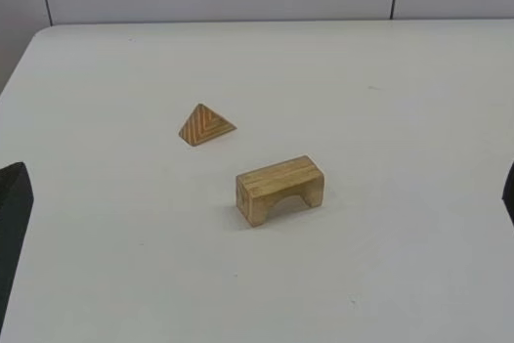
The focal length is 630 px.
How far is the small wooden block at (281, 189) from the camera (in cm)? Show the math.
True span ≈ 6.8 cm
Edge pixels: (237, 204), (323, 175)
Span in the image = √((323 − 237)² + (204 − 175)²) = 91 px
Depth = focal length × true span / span in the image = 630 × 6.8 / 91 = 47.1 cm
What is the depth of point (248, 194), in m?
0.459
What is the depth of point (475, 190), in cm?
50.1
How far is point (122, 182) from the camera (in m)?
0.515
